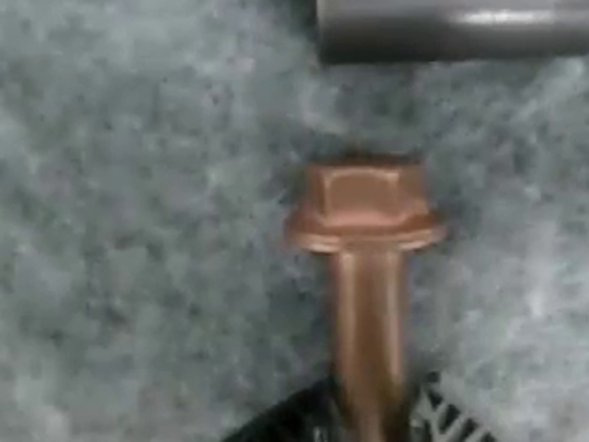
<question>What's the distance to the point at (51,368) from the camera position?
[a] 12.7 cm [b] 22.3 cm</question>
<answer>[a]</answer>
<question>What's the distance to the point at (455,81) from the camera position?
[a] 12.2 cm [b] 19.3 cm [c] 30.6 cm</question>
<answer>[a]</answer>
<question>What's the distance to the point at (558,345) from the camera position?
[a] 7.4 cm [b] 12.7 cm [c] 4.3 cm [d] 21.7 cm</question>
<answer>[b]</answer>
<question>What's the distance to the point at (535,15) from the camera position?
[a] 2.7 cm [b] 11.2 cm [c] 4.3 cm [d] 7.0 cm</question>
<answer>[b]</answer>
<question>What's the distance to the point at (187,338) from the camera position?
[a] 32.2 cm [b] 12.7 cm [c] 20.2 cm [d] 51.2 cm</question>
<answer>[b]</answer>
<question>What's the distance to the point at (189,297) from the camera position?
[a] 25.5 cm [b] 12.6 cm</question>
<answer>[b]</answer>
